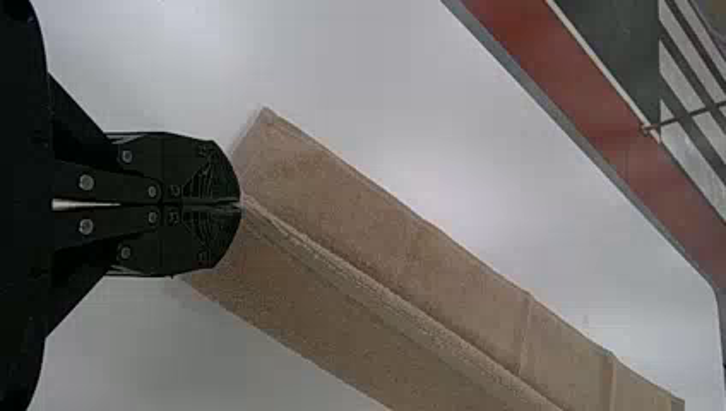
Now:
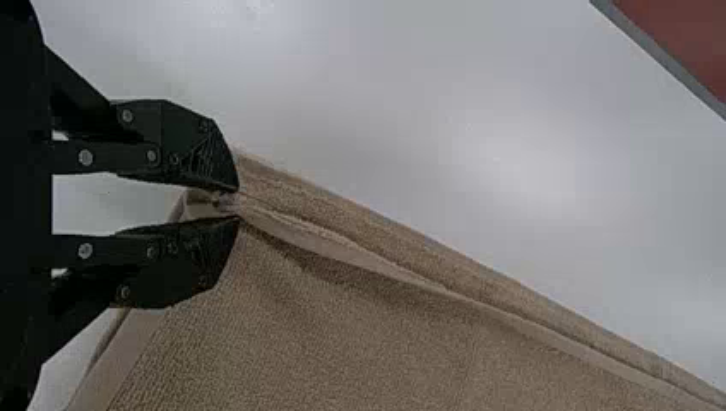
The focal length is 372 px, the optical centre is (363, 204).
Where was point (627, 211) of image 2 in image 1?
[517, 195]
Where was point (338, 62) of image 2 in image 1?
[341, 76]
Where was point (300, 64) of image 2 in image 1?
[318, 74]
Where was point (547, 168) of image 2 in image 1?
[468, 160]
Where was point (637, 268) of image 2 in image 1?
[523, 232]
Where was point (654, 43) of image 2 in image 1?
[548, 99]
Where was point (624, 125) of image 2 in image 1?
[516, 140]
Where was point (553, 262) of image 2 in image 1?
[472, 220]
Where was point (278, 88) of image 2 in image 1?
[305, 87]
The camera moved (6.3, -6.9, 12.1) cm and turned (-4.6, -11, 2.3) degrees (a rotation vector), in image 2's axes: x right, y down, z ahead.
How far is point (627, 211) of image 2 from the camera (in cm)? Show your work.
Match in image 1: (517, 195)
Lens distortion: small
Corrected for the turn = (517, 195) rotated by (4.6, 11, -2.3) degrees = (609, 154)
Disparity in y = 154 − 211 = -57 px
Pixels from centre = 154 − 204 = -50 px
Depth = (focal length × move down − pixels from centre × move ahead) / disparity = (372 × (-6.9) − (-50) × 12.1) / (-57) = (-2566.8 − (-605)) / (-57) = -1961.8 / (-57) = 34.4 cm
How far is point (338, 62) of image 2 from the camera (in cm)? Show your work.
Match in image 1: (341, 76)
Lens distortion: small
Corrected for the turn = (341, 76) rotated by (4.6, 11, -2.3) degrees = (407, 40)
Disparity in x = 407 − 338 = 69 px
Pixels from centre = 407 − 363 = 44 px
Depth = (focal length × move right − pixels from centre × move ahead) / disparity = (372 × 6.3 − 44 × 12.1) / 69 = (2343.6 − 532.4) / 69 = 1811.2 / 69 = 26.2 cm
